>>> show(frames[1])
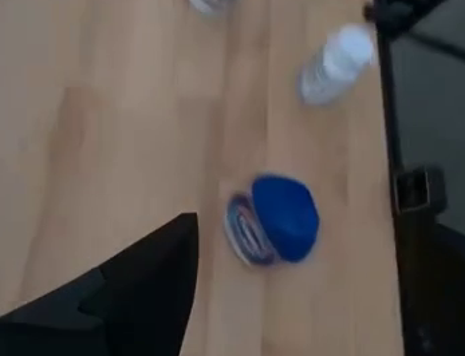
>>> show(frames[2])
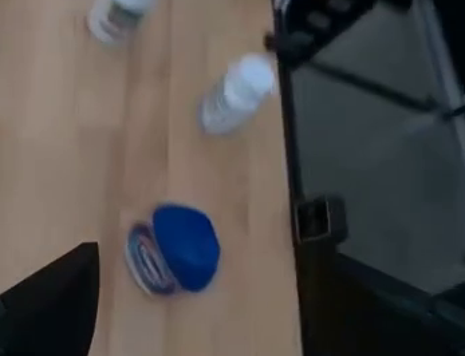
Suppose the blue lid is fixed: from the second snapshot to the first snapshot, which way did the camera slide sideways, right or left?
left
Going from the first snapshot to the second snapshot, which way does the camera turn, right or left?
right
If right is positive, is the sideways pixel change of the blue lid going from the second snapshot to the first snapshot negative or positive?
positive
